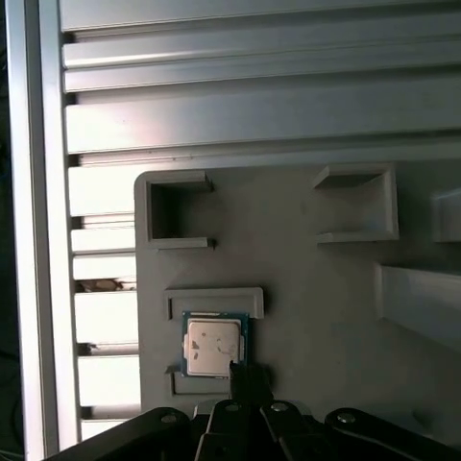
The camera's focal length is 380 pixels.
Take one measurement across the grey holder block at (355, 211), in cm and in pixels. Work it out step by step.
Physical size ≈ 3.8 cm
Endpoints: (353, 164), (357, 241)
Size in pixels = √((357 − 353)² + (241 − 164)²) = 77 px
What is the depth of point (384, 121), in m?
0.230
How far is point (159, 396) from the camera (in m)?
0.226
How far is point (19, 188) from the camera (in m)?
0.240
